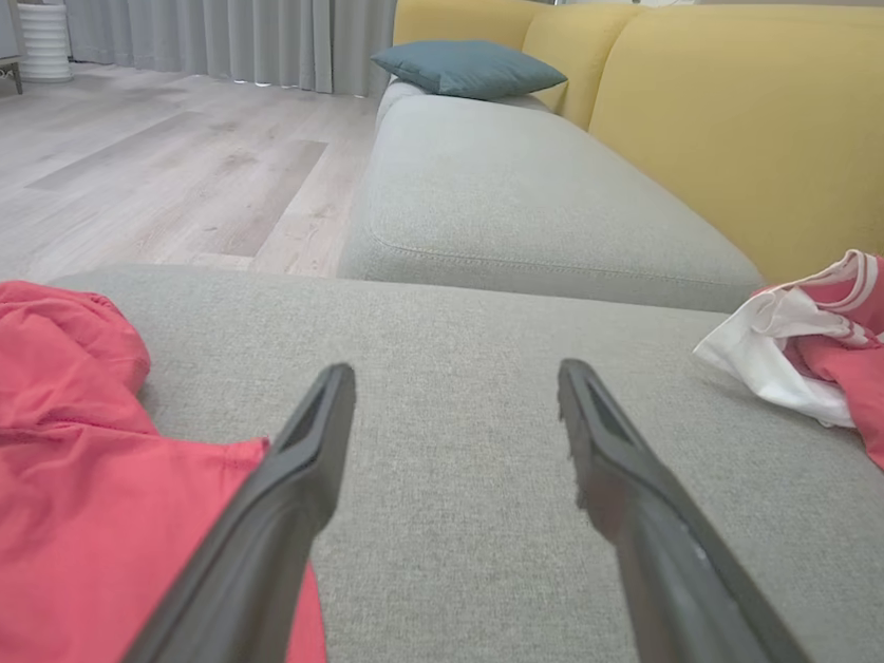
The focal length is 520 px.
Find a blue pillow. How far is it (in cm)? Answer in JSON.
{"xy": [455, 69], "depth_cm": 151.6}
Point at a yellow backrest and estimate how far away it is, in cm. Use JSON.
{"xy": [830, 124], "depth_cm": 64.6}
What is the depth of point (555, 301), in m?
0.43
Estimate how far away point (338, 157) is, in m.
2.07
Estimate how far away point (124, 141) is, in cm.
188.4
